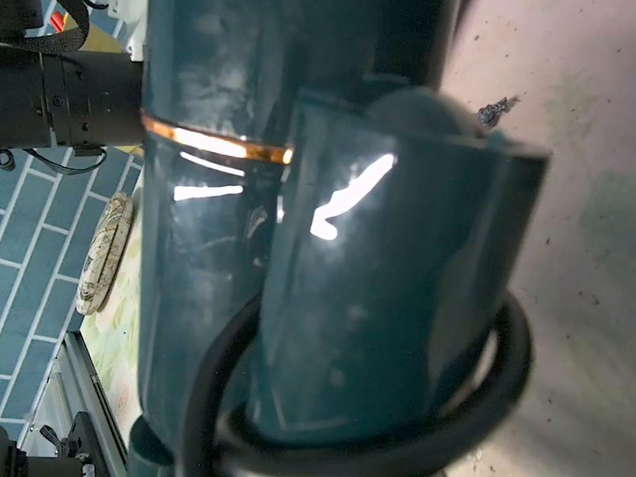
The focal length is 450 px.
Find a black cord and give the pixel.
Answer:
(357,462)

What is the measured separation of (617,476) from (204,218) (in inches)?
6.27

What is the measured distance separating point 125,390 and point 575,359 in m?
0.436

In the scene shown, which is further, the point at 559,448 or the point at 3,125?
the point at 3,125

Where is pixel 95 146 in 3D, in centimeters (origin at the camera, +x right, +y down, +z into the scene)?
(-14.2, -5.4, 28.3)

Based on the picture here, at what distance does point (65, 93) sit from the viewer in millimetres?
257

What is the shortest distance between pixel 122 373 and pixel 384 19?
50.1 centimetres

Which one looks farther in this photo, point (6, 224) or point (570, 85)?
point (6, 224)

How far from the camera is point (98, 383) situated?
558 mm

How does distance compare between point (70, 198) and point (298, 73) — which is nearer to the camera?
point (298, 73)

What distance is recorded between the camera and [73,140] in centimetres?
26.8

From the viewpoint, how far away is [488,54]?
0.787 ft

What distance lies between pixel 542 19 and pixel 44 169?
2.126ft

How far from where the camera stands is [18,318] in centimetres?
65.4

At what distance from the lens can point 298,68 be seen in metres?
0.067

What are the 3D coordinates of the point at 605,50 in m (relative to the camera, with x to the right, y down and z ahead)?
(0.124, -0.076, 0.194)

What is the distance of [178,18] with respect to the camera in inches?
2.76

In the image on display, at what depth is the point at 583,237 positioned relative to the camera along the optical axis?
179 millimetres
